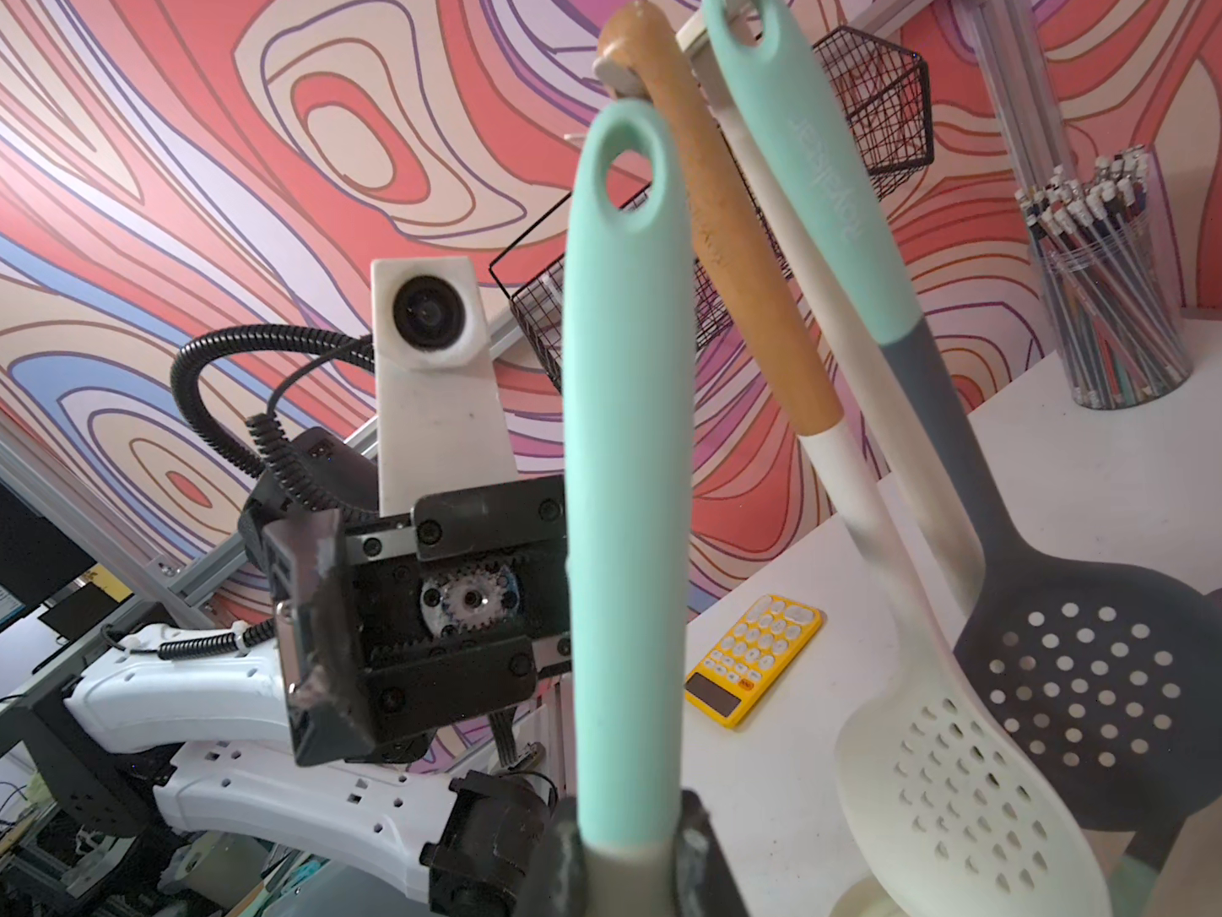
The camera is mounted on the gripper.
real length of the yellow calculator near (754, 653)? Tell me briefly.
13.7 centimetres, roughly.
How far do you reckon the grey perforated skimmer near (1105, 691) is from the wood-handled slotted spoon near (974, 831)? Tell me briefly.
My estimate is 7.7 centimetres.
Which one's further back, the wood-handled slotted spoon near (974, 831) or the yellow calculator near (754, 653)? Tell me briefly.
The yellow calculator sits farther back.
